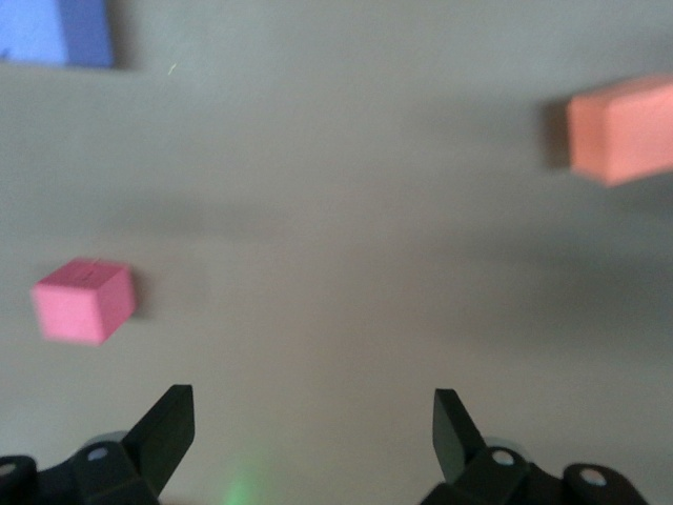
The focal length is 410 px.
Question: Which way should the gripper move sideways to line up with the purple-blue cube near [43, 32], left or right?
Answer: left

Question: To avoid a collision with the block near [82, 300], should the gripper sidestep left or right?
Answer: right

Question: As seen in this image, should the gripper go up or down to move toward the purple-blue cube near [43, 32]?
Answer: up

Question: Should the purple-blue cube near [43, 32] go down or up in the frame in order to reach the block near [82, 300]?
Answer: down

